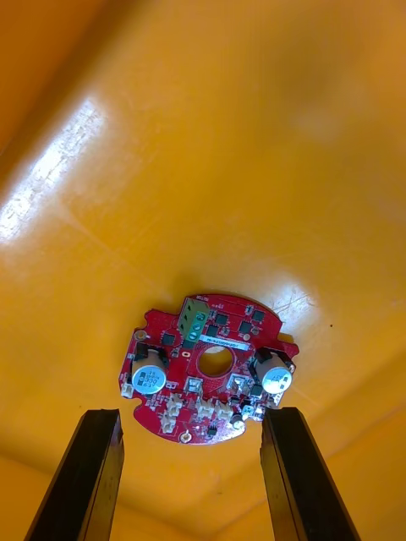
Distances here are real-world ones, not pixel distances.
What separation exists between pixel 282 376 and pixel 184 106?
13.1cm

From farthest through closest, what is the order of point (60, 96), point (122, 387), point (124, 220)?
point (122, 387)
point (124, 220)
point (60, 96)

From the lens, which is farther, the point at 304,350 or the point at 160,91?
the point at 304,350

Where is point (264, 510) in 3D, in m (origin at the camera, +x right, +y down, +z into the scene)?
(0.050, 0.180, 0.238)

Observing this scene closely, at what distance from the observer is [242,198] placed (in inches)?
5.72

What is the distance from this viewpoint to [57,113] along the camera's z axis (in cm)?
12.4

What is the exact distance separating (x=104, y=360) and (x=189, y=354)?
0.045m

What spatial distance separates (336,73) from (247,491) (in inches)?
10.31

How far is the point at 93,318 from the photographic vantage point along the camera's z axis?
163 mm

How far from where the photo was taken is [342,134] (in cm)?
13.8

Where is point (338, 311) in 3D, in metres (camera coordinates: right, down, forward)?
(0.076, 0.026, 0.176)

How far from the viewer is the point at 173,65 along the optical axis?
12.2 centimetres

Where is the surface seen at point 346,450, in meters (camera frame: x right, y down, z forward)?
(0.102, 0.127, 0.221)

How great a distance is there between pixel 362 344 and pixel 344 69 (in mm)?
140

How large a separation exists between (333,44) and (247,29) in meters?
0.034

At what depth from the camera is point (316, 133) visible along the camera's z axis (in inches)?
5.38

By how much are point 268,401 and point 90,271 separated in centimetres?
12.1

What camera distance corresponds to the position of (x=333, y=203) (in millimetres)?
150

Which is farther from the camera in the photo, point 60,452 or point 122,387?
point 60,452

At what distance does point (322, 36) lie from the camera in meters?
0.122

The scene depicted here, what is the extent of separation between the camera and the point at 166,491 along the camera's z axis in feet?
0.748

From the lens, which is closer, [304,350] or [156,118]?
[156,118]

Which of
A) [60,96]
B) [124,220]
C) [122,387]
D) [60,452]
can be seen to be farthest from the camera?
[60,452]
